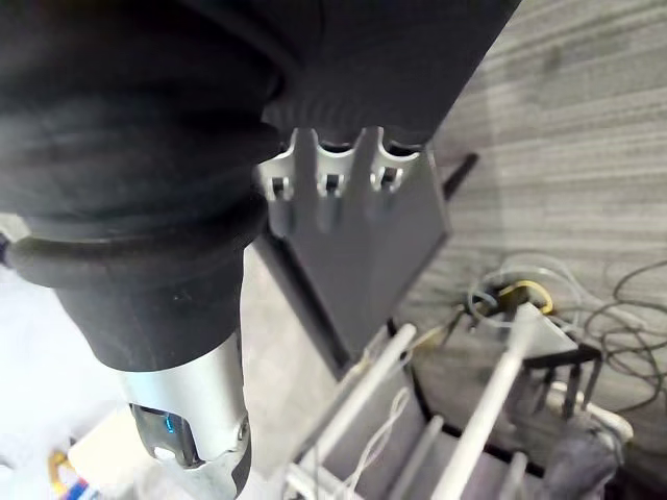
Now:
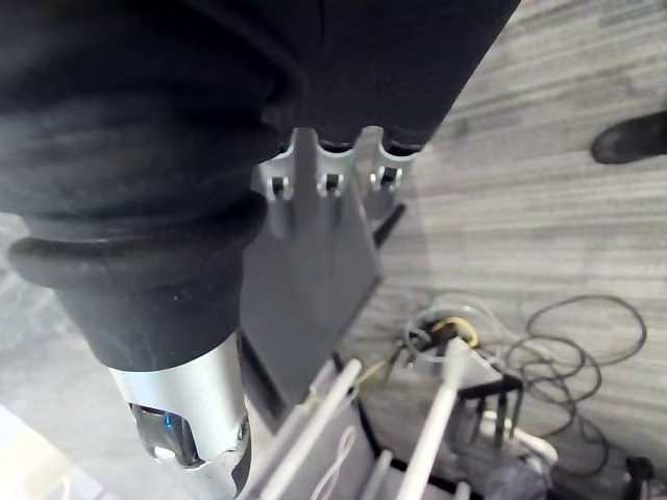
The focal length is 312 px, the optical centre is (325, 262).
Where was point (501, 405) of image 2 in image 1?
[573, 377]
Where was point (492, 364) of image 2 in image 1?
[567, 331]
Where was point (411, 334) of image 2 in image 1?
[475, 299]
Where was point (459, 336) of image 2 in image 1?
[530, 302]
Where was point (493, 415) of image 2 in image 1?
[563, 386]
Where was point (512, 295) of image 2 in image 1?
[599, 255]
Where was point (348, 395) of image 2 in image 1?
[401, 359]
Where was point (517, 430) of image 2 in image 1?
[589, 404]
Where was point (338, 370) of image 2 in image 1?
[391, 334]
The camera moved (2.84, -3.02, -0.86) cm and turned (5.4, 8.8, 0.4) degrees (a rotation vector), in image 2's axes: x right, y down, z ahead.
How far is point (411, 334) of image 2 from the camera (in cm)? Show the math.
In image 1: (475, 299)
Lens distortion: small
Without the rotation = (475, 299) rotated by (-5.4, -8.8, -0.4) degrees = (422, 325)
Parallax in x = 422 − 411 = 11 px
Pixels from centre = 422 − 325 = 97 px
Depth = (focal length × move right − pixels from centre × move ahead) ÷ parallax = (312 × 2.84 − 97 × (-0.86)) ÷ 11 = (886.08 − (-83.42)) ÷ 11 = 969.5 ÷ 11 = 88.1 cm
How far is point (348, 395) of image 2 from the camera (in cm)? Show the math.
In image 1: (401, 359)
Lens distortion: small
Without the rotation = (401, 359) rotated by (-5.4, -8.8, -0.4) degrees = (354, 389)
Parallax in x = 354 − 348 = 6 px, too small to triangulate
Depth ≈ 132.6 cm
